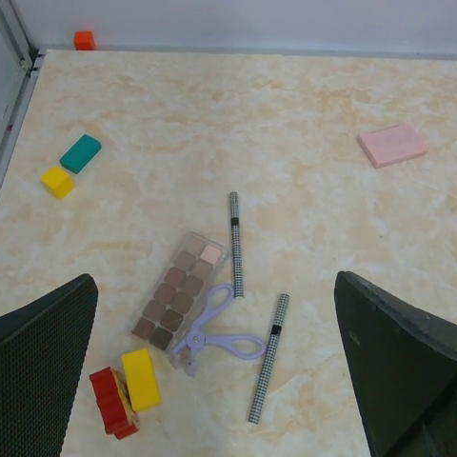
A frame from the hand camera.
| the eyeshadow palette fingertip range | 28.6 centimeters. |
